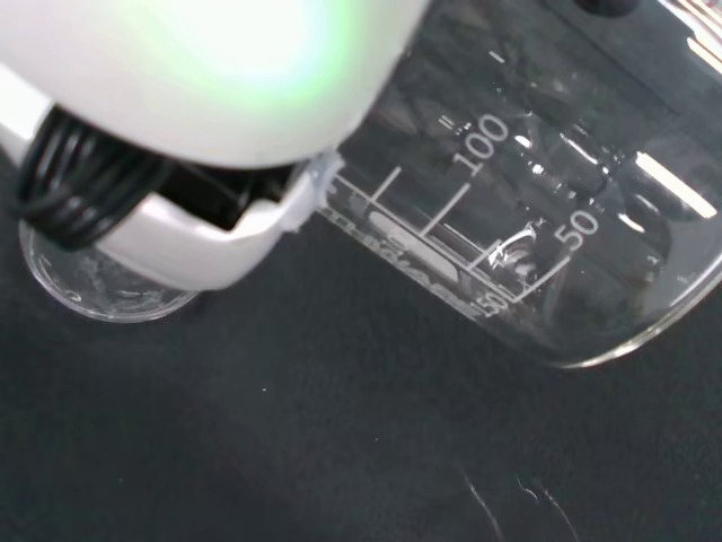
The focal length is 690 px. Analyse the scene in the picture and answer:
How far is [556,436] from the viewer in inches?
10.93

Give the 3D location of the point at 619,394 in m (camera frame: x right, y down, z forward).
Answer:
(0.111, 0.053, 0.300)

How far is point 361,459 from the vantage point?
0.785 ft

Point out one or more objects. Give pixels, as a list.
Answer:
- beaker (542, 192)

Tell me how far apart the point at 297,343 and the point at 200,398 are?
0.129ft

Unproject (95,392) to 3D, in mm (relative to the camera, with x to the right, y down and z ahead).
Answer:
(-82, 37, 212)

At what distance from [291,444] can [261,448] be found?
1.1 centimetres

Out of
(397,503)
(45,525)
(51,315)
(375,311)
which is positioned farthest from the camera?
(375,311)

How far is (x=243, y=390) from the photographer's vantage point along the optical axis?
231 mm

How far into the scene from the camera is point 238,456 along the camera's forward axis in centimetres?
22.2

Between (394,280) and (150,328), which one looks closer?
(150,328)

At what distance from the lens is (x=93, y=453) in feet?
0.673

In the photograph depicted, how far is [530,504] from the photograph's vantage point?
0.261 meters

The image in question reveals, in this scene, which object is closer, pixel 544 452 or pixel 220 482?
pixel 220 482

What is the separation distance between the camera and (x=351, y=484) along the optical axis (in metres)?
0.234

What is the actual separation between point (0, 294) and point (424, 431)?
149 mm

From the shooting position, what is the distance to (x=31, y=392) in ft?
0.670

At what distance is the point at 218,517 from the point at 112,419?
0.145 feet
